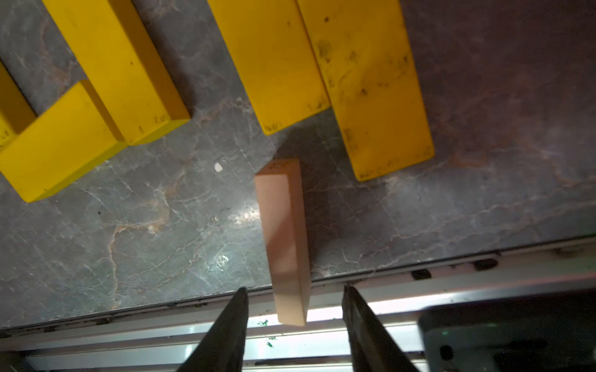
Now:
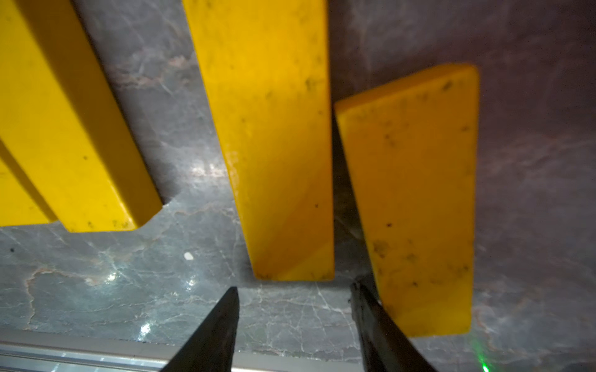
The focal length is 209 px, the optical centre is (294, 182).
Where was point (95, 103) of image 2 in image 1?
[135, 28]
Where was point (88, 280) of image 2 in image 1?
[150, 228]
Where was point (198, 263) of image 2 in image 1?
[227, 172]
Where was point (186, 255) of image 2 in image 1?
[216, 166]
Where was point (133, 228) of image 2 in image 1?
[169, 121]
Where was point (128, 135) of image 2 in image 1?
[159, 56]
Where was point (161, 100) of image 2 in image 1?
[175, 21]
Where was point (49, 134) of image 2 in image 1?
[111, 56]
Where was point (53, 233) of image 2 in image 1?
[123, 182]
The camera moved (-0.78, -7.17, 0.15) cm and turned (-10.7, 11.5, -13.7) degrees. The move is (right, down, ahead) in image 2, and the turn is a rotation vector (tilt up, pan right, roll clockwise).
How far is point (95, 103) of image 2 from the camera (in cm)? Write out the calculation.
Same point in image 1: (135, 28)
Lens distortion: small, but non-square pixels can throw off triangulation
Depth ≈ 6.1 cm
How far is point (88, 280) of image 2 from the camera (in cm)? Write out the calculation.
Same point in image 1: (150, 228)
Lens distortion: small
Corrected for the turn = (150, 228) rotated by (10.7, -11.5, 13.7) degrees = (76, 146)
Disparity in y = 146 - 280 = -134 px
Pixels from centre = 146 - 182 = -36 px
Depth = (focal length × move down - pixels from centre × move ahead) / disparity = (209 × (-7.17) - (-36) × 0.15) / (-134) = (-1498.53 - (-5.4)) / (-134) = -1493.13 / (-134) = 11.1 cm
